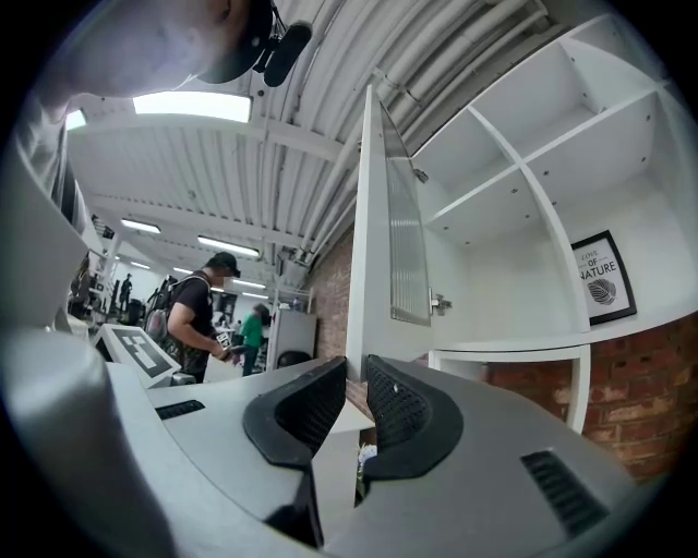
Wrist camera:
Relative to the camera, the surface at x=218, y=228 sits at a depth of 240.3cm.
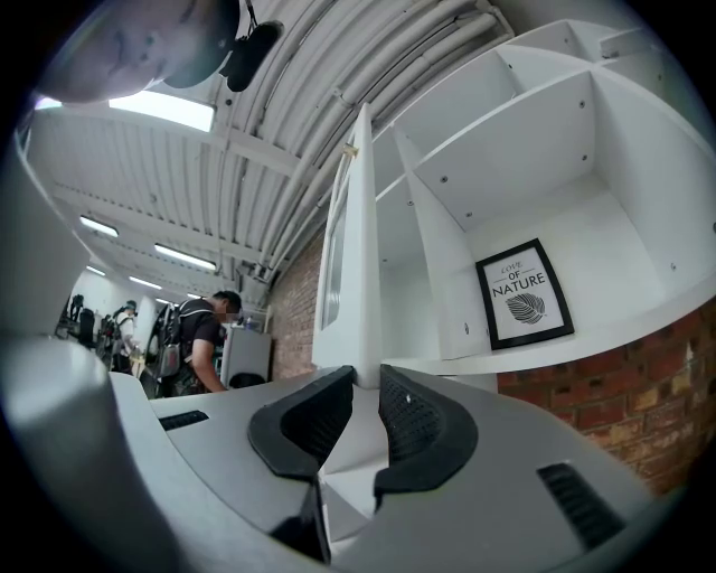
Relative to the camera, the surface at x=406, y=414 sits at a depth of 7.4cm.
